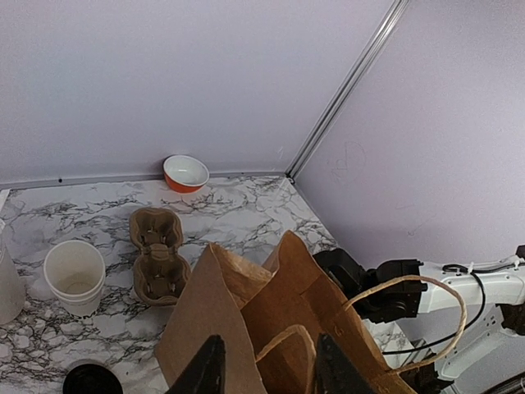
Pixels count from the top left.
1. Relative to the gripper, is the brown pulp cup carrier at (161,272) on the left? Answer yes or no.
yes
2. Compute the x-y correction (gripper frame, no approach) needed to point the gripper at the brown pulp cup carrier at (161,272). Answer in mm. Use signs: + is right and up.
(-199, -231)
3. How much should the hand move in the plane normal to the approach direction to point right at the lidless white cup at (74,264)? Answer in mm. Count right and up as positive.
(-291, -139)
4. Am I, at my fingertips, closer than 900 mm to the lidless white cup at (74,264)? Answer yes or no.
yes
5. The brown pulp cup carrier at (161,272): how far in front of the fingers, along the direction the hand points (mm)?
317
